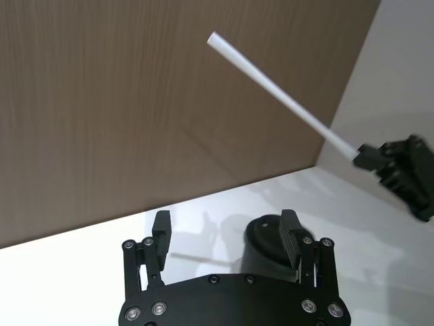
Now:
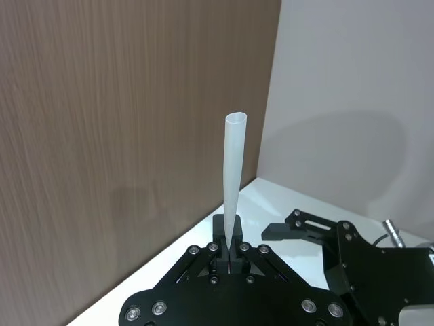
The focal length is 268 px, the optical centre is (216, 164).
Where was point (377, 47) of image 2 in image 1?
out of view
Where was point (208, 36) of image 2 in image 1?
[313, 11]
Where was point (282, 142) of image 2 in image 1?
[350, 134]
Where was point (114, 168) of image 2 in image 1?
[217, 94]
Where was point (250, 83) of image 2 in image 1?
[334, 68]
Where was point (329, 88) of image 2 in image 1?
[412, 86]
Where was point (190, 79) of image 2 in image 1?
[290, 43]
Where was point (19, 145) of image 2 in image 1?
[171, 44]
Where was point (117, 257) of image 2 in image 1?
[195, 174]
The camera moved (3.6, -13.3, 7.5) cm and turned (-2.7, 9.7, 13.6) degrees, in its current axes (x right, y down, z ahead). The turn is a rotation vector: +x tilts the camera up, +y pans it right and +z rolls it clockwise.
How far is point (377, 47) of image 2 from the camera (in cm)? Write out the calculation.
In image 1: out of view, so can't triangulate
Estimated depth ≈ 51.8 cm
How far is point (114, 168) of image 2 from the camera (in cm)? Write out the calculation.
In image 1: (217, 94)
Lens distortion: small
Without the rotation = (217, 94) rotated by (2.7, -9.7, -13.6) degrees = (153, 86)
Shift in y = 86 - 168 = -82 px
Pixels from centre = 86 - 164 = -78 px
Depth = (focal length · move down - pixels from centre · move ahead) / shift = (268 · (-13.3) - (-78) · 7.5) / (-82) = (-3564.4 - (-585)) / (-82) = -2979.4 / (-82) = 36.3 cm
